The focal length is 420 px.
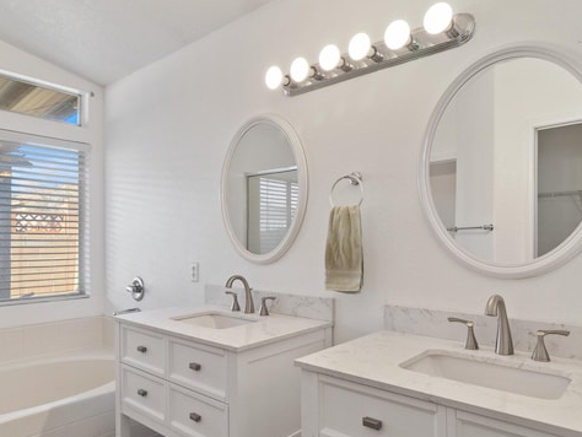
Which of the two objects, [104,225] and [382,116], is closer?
[382,116]

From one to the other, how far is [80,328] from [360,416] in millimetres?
2595

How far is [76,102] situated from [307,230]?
2275 mm

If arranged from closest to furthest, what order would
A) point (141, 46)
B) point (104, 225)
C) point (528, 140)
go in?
point (528, 140) → point (141, 46) → point (104, 225)

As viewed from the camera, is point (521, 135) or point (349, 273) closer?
point (521, 135)

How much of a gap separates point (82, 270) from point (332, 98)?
7.71ft

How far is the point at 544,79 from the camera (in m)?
1.40

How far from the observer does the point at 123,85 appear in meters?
3.12

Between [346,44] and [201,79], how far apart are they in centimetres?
101

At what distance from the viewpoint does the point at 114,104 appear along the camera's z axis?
126 inches

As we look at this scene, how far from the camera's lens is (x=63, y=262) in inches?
121

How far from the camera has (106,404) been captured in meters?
2.18

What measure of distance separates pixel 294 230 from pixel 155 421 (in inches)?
40.8

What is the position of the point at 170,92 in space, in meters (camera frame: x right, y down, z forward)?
(-0.77, -0.80, 2.76)

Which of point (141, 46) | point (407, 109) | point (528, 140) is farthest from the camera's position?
point (141, 46)

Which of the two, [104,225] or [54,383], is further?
[104,225]

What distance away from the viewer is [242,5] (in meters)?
2.24

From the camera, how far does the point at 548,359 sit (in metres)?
1.23

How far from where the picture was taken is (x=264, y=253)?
2.12 metres

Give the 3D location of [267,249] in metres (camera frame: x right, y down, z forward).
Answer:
(-0.12, 0.16, 2.12)

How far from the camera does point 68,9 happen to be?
2420mm

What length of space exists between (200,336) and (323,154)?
0.97 m

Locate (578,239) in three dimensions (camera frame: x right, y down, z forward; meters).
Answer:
(0.87, 0.07, 1.28)
